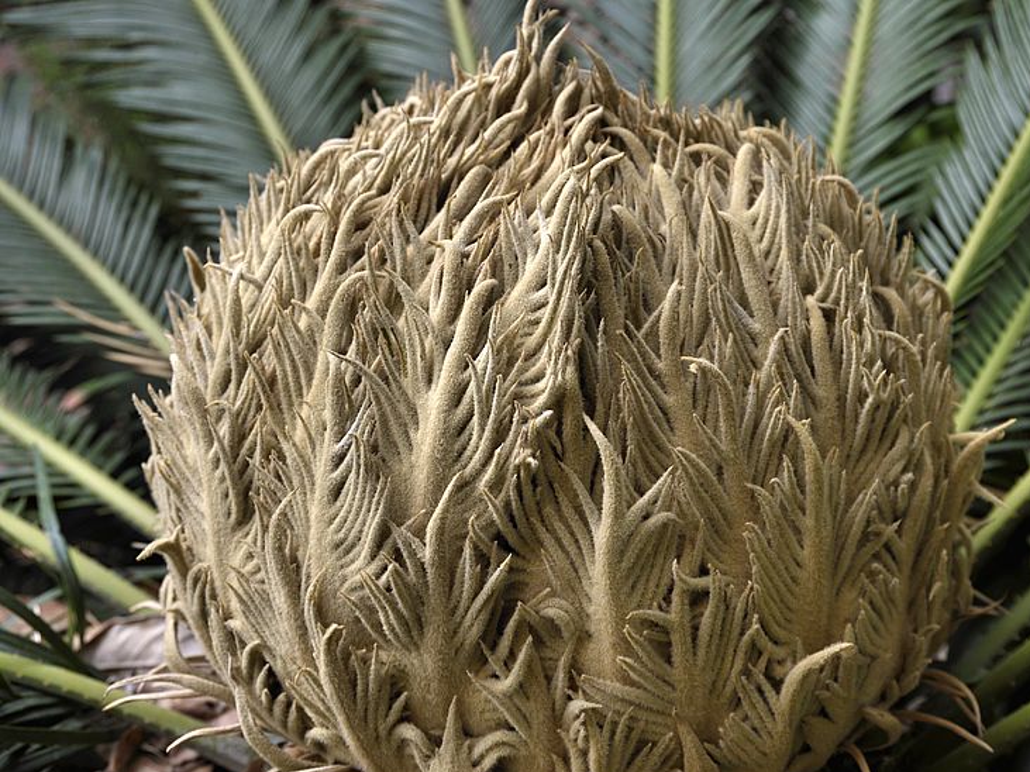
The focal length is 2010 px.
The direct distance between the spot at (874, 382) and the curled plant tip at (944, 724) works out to 5.7 inches.
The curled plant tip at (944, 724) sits 31.6 inches from the camera.
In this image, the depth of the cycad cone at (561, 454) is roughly 28.8 inches.
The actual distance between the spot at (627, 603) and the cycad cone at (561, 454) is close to 2.3 inches.
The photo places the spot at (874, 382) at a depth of 30.1 inches.
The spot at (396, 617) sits 28.6 inches from the camera.
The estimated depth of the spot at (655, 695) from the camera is 29.1 inches.
